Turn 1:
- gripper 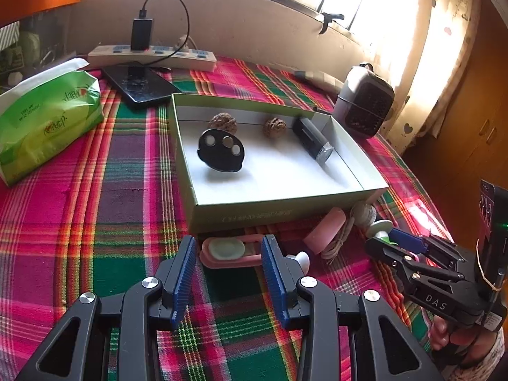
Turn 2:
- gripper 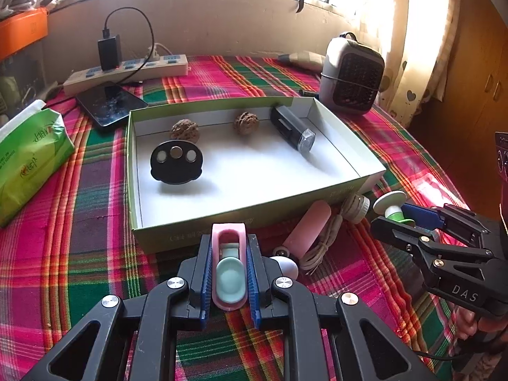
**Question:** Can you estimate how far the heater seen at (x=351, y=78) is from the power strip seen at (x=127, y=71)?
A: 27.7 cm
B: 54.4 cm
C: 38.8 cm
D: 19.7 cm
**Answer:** C

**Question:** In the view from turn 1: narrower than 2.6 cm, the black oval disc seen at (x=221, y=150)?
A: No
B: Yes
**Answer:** A

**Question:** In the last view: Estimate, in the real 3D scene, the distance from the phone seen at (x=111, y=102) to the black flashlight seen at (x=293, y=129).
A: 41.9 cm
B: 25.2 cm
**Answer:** B

